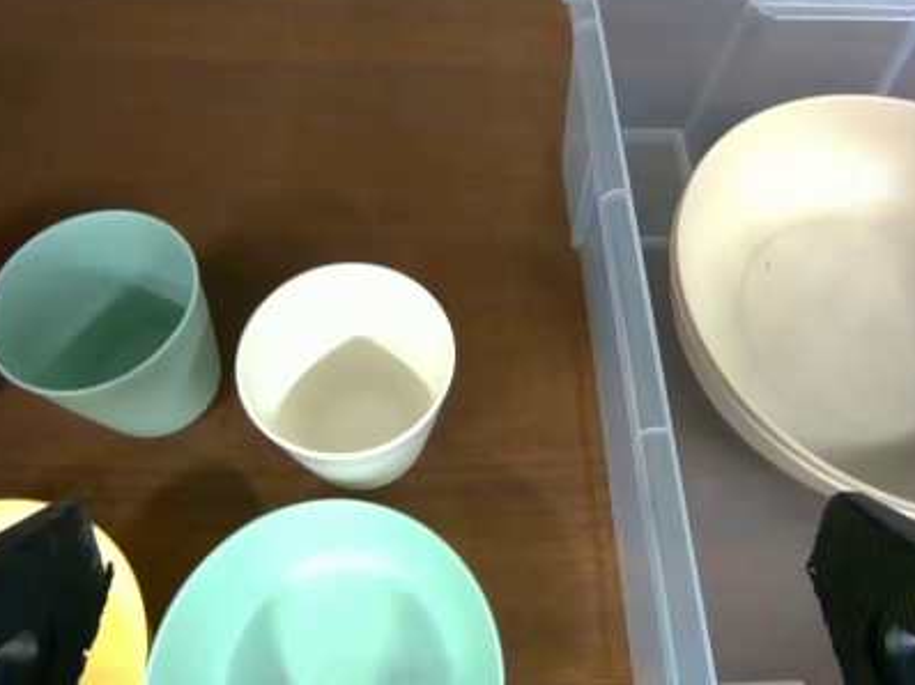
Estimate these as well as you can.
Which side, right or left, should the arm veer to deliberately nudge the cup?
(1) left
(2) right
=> (1)
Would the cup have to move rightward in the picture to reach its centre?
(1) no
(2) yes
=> (2)
